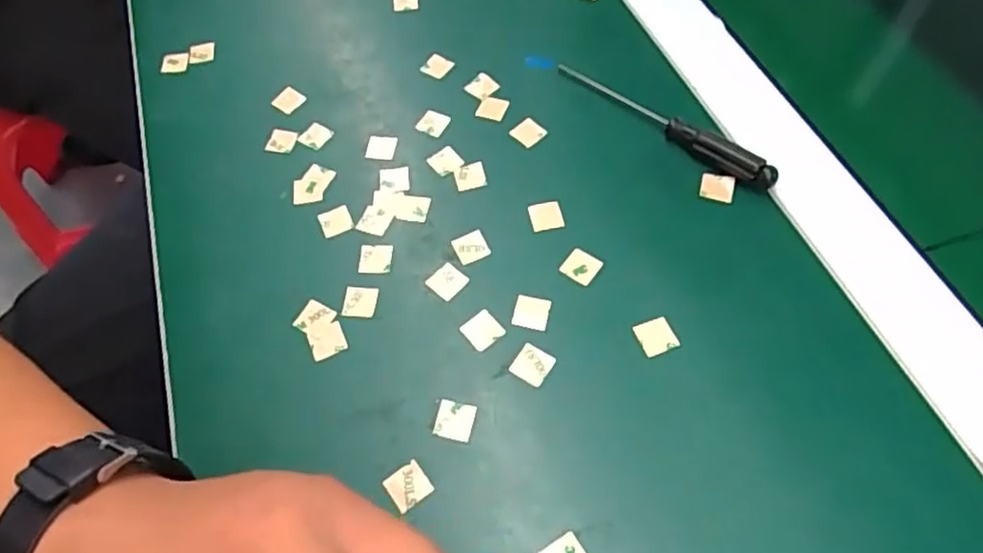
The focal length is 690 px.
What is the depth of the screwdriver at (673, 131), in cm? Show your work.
Opposite edges: (558, 70), (777, 181)
Actual span across the line of sight ≈ 12.9 cm
Span in the image = sqrt((777 - 558)^2 + (181 - 70)^2) = 246 px
Distance from the camera = focal length * actual span / span in the image = 690 * 12.9 / 246 = 36.2 cm
